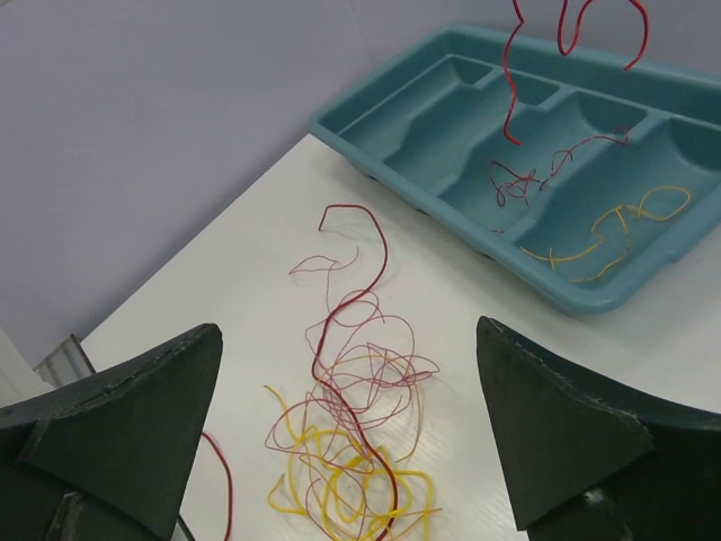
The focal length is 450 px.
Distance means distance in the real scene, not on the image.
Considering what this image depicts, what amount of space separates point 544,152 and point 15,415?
1.951ft

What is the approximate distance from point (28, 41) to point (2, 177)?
17.3 centimetres

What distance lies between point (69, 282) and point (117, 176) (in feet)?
0.586

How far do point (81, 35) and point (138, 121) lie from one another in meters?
0.122

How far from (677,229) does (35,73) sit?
2.389 feet

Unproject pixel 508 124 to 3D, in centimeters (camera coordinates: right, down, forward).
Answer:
(17.8, -18.2, 53.9)

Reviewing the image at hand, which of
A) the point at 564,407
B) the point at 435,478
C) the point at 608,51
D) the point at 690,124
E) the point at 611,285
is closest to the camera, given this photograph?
the point at 564,407

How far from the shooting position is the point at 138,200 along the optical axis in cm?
69.7

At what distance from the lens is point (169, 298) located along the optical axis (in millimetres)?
673

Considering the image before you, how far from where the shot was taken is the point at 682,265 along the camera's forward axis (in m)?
0.426

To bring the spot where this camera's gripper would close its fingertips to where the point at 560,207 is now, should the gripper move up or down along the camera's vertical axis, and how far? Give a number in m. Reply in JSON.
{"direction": "up", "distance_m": 0.087}

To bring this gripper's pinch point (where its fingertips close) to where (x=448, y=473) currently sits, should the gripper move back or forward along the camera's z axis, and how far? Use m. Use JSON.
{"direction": "forward", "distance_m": 0.234}

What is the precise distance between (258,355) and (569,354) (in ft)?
1.131

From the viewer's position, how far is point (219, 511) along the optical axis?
0.436 metres

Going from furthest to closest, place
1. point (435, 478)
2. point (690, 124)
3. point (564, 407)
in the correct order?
point (690, 124)
point (435, 478)
point (564, 407)

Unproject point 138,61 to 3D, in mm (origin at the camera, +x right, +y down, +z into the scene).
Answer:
(-319, -302, 625)

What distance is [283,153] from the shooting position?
2.774 feet

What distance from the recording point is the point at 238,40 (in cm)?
70.9

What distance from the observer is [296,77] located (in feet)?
2.638

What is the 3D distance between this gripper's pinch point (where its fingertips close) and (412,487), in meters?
0.294

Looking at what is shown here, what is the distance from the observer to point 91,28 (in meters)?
0.577

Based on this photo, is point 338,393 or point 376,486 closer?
point 376,486

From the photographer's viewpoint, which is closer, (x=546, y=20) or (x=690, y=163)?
(x=690, y=163)

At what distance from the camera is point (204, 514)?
441 mm

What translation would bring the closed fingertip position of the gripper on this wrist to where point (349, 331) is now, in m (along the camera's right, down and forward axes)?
(-0.010, 0.048, 0.365)

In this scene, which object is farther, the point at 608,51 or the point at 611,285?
the point at 608,51

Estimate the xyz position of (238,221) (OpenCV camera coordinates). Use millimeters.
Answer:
(-205, -86, 734)
